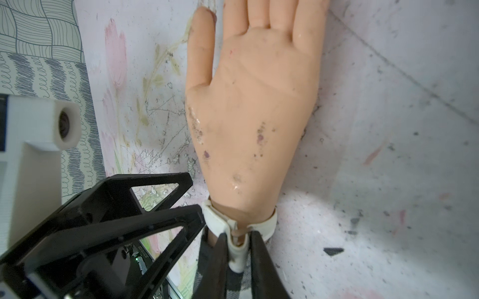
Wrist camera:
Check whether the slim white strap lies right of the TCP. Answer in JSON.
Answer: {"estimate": false}
